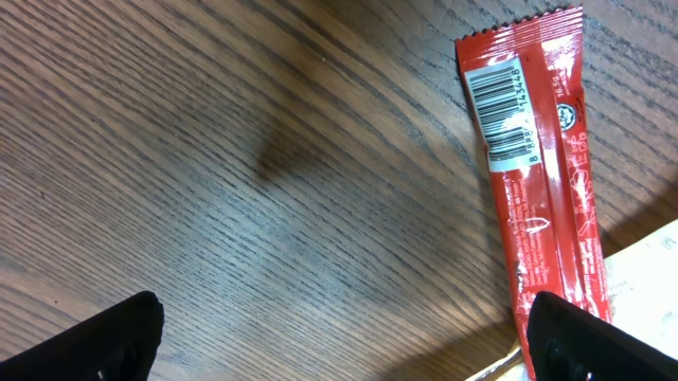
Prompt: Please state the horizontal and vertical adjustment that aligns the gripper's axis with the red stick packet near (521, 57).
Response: 5.5 cm right, then 6.3 cm up

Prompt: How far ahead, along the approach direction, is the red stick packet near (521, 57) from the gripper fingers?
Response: 3.9 cm

